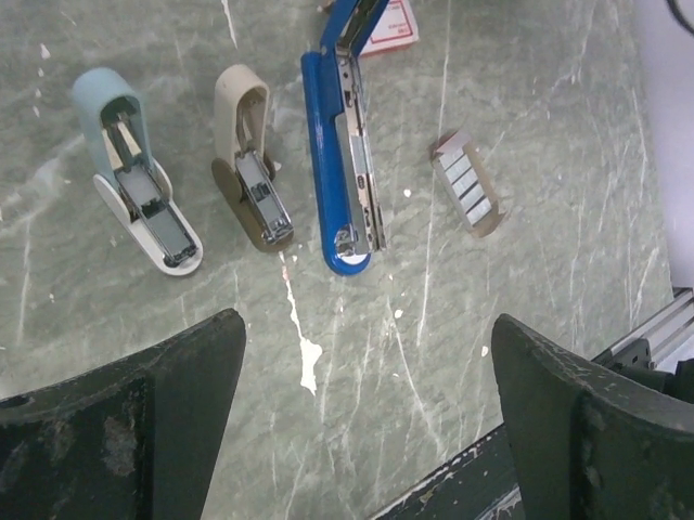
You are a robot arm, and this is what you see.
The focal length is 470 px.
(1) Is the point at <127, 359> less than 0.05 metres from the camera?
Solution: no
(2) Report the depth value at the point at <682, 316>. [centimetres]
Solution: 66.0 centimetres
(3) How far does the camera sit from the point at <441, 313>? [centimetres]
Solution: 38.5 centimetres
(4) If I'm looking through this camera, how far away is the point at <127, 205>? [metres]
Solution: 0.242 metres
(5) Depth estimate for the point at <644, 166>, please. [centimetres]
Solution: 61.3 centimetres
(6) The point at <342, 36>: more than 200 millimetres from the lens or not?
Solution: yes
